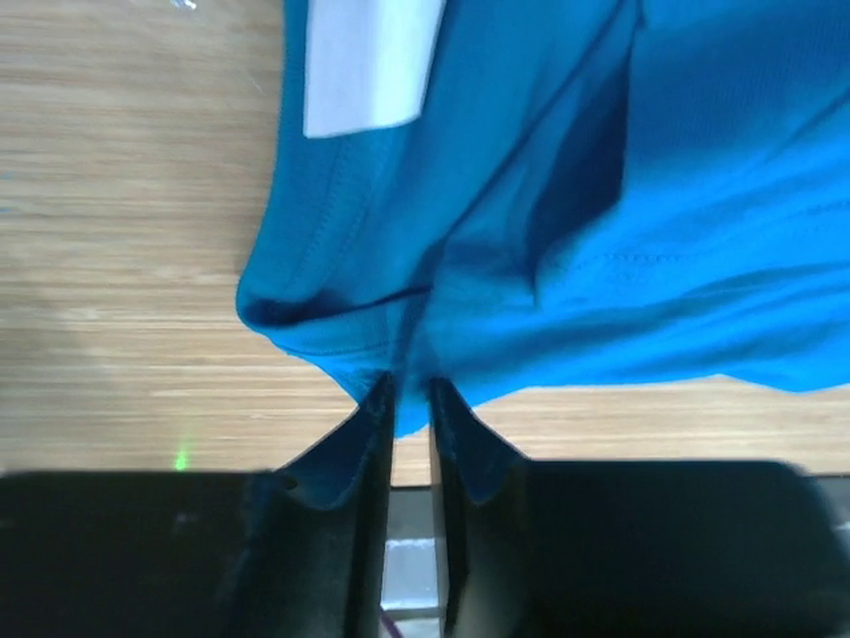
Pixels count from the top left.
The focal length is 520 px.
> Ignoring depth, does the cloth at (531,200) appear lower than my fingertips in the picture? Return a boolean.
false
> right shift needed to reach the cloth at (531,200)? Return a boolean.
true
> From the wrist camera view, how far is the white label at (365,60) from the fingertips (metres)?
around 0.090 m
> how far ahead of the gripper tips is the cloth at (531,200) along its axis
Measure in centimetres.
around 1.3 cm
